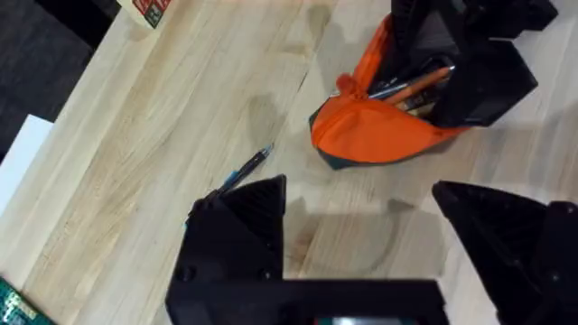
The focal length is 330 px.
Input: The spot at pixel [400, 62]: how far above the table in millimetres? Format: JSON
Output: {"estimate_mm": 67}
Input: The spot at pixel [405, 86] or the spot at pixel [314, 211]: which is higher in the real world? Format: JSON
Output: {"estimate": "spot at pixel [405, 86]"}
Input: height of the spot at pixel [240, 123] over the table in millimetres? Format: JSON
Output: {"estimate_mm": 0}
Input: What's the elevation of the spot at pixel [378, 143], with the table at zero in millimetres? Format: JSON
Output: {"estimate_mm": 49}
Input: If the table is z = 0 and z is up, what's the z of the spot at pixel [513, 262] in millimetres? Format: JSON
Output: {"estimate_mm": 256}
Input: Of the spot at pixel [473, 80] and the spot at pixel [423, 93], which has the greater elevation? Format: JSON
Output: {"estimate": "spot at pixel [473, 80]"}
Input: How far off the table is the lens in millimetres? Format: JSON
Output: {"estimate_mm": 391}
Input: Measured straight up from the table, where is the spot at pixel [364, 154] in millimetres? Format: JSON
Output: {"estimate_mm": 34}
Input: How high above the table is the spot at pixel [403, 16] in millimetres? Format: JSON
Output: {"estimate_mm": 119}
